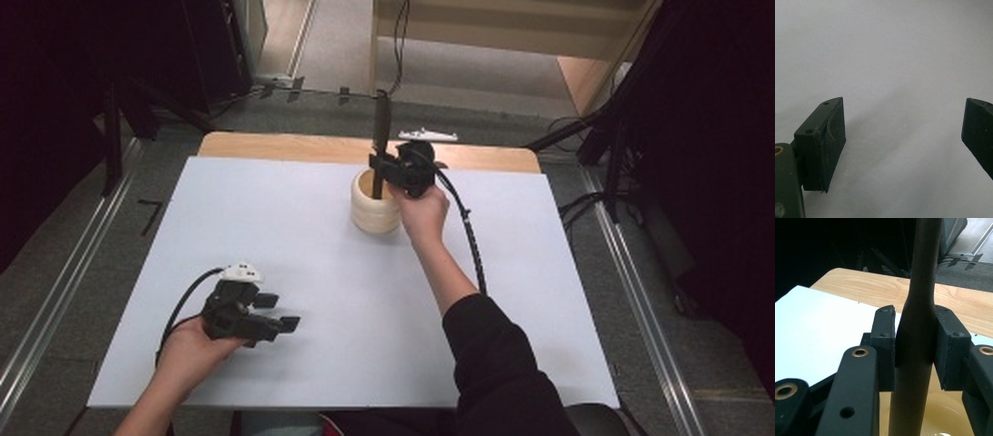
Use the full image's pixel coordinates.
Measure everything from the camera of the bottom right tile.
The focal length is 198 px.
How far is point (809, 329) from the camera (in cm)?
32.9
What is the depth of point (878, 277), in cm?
41.8
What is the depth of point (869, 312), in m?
0.32
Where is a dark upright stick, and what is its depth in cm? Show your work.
Position in the image: (919, 309)
Endpoints: (900, 325), (936, 329)
Apparent size = √((936 − 900)² + (329 − 325)²) = 36 px
True size ≈ 1.6 cm
Depth = focal length × true size / apparent size = 198 × 1.6 / 36 = 8.8 cm
